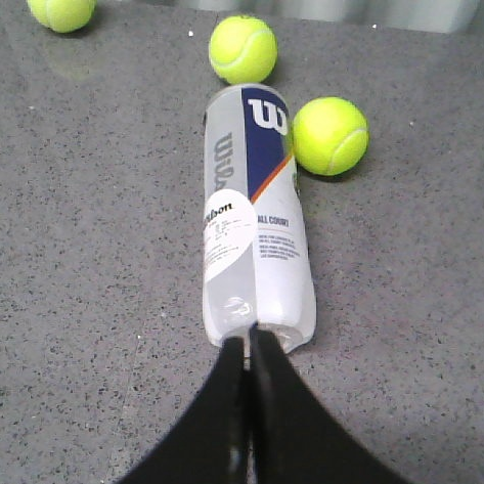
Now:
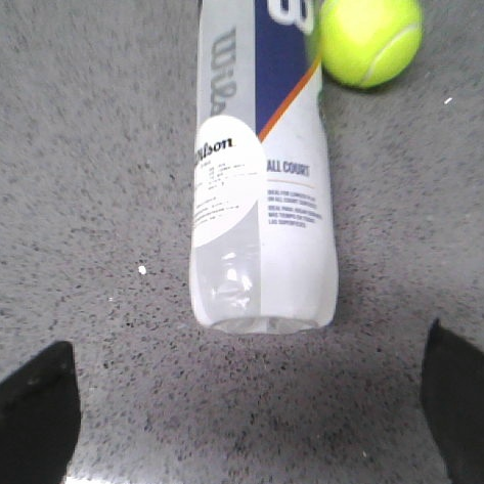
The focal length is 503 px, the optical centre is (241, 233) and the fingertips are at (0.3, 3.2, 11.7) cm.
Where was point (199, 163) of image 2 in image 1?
[207, 224]
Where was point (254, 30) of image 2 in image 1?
[244, 132]
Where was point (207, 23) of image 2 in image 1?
[210, 131]
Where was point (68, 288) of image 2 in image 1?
[105, 329]
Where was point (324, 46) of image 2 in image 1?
[296, 146]
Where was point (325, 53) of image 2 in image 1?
[298, 151]
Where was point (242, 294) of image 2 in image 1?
[243, 307]
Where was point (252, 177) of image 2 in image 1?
[247, 227]
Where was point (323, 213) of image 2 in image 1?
[300, 252]
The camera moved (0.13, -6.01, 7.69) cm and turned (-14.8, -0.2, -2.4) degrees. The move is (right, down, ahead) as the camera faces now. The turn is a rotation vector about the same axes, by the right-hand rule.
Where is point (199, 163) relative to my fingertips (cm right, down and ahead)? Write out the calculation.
Same point in image 1: (207, 224)
Lens distortion: small
With the camera's turn undone = (207, 224) rotated by (14.8, 0.2, 2.4) degrees = (211, 89)
Parallax in y = 89 − 163 = -74 px
Pixels from centre = 89 − 233 = -144 px
Depth = (focal length × move down − pixels from centre × move ahead) / parallax = (503 × (-6.01) − (-144) × 7.69) / (-74) = (-3023.03 − (-1107.36)) / (-74) = -1915.67 / (-74) = 25.9 cm
Right of the camera = (x − centre x) × depth / focal length = (199 − 241) × 25.9 / 503 = -2.2 cm
Down from the camera = (y − centre y) × depth / focal length = (163 − 233) × 25.9 / 503 = -3.6 cm
Offset = (right, down, depth) − fingertips = (-2.2, -3.6, 25.9) − (0.3, 3.2, 11.7) = (-2.5, -6.8, 14.2) cm
If I closed now, would that point be between the fingertips? no
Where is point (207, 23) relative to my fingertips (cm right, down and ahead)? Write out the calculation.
Same point in image 1: (210, 131)
Lens distortion: small
With the camera's turn undone = (210, 131) rotated by (14.8, 0.2, 2.4) degrees = (217, -16)
Parallax in y = -16 − 23 = -39 px
Pixels from centre = -16 − 233 = -249 px
Depth = (focal length × move down − pixels from centre × move ahead) / parallax = (503 × (-6.01) − (-249) × 7.69) / (-39) = (-3023.03 − (-1914.81)) / (-39) = -1108.22 / (-39) = 28.4 cm
Right of the camera = (x − centre x) × depth / focal length = (207 − 241) × 28.4 / 503 = -1.9 cm
Down from the camera = (y − centre y) × depth / focal length = (23 − 233) × 28.4 / 503 = -11.9 cm
Offset = (right, down, depth) − fingertips = (-1.9, -11.9, 28.4) − (0.3, 3.2, 11.7) = (-2.2, -15.1, 16.7) cm
If I closed now, would that point be between the fingertips? no
